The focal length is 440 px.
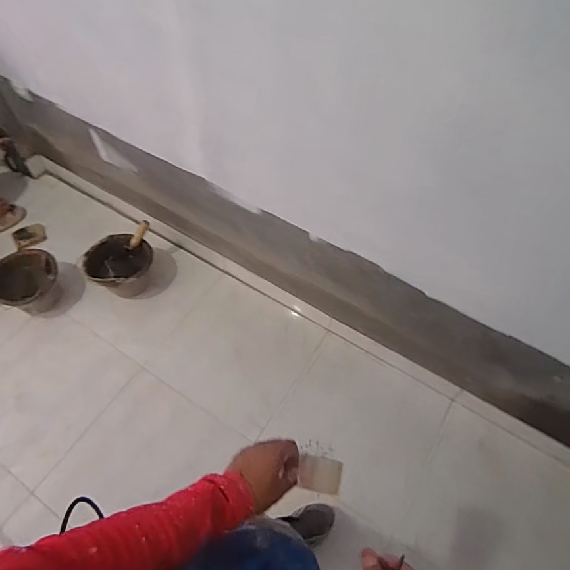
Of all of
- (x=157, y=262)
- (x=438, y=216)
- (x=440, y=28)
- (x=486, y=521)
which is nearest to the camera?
(x=440, y=28)

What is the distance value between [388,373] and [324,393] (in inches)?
9.47

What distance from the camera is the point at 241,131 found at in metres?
1.19

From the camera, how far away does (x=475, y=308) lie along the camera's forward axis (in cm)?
118.0

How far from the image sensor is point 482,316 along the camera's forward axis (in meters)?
1.18

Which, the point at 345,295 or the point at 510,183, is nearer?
the point at 510,183

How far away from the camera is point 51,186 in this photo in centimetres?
207.1

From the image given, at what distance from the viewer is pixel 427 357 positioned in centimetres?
153.1

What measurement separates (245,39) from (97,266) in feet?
3.35

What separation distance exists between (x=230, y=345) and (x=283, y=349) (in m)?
0.20

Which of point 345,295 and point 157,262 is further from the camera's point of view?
point 157,262

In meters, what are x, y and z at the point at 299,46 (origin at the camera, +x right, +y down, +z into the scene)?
(0.032, -0.548, 1.003)

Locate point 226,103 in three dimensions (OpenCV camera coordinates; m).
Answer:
(-0.157, -0.484, 1.166)

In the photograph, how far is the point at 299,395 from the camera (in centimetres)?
153.2

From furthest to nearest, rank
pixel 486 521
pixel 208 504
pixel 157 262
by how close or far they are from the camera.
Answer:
pixel 157 262 > pixel 486 521 > pixel 208 504

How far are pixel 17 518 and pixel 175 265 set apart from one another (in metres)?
1.00

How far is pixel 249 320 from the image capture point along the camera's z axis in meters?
1.77

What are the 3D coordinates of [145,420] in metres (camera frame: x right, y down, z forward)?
(-0.471, 0.457, 1.469)

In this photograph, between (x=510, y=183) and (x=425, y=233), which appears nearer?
(x=510, y=183)

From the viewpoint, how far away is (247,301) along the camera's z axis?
5.924ft

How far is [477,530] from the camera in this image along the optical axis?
1.40 meters

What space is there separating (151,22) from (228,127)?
0.32 metres

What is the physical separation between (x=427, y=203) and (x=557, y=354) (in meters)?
0.50
